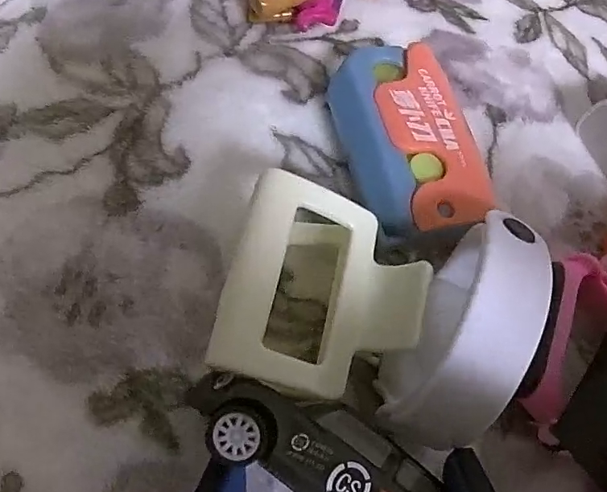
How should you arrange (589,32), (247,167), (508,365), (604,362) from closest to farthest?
(508,365) < (604,362) < (247,167) < (589,32)

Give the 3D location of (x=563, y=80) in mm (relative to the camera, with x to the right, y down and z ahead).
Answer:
(113, -79, 191)

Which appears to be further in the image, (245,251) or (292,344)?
(292,344)

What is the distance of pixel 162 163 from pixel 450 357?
0.341 feet

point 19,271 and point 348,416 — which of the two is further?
point 19,271

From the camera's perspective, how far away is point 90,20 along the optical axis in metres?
0.169

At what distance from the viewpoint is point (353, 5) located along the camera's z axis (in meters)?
0.187

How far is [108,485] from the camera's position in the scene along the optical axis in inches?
4.49

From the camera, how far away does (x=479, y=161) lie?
143 mm

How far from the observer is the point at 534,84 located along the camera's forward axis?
18.6cm

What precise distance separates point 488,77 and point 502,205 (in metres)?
0.059

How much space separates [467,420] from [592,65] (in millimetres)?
193

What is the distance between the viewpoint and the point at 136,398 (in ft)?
0.406

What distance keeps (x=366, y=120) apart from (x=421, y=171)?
2.3 centimetres

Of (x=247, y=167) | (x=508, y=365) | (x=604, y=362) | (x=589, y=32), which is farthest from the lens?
(x=589, y=32)

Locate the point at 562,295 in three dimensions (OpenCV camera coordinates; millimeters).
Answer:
(76, 12, 131)

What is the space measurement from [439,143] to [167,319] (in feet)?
0.306

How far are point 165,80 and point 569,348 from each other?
0.164 m

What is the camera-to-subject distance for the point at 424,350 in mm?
107

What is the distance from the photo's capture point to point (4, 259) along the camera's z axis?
0.435ft

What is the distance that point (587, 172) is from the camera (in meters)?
0.174

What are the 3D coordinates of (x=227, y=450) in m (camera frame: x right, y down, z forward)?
(-0.016, 0.042, 0.095)
